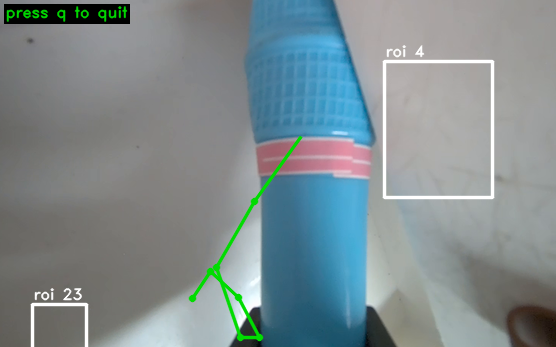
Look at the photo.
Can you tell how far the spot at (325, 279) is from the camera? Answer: roughly 0.065 m
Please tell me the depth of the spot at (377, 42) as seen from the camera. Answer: roughly 0.058 m
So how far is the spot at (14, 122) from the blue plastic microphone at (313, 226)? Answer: roughly 0.148 m
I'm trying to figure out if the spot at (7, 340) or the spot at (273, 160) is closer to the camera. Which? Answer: the spot at (273, 160)
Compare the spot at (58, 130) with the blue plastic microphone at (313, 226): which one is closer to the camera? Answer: the blue plastic microphone at (313, 226)
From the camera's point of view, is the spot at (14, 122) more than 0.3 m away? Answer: no
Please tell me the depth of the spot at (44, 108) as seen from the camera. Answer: roughly 0.136 m
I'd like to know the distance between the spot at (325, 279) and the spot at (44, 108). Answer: roughly 0.151 m
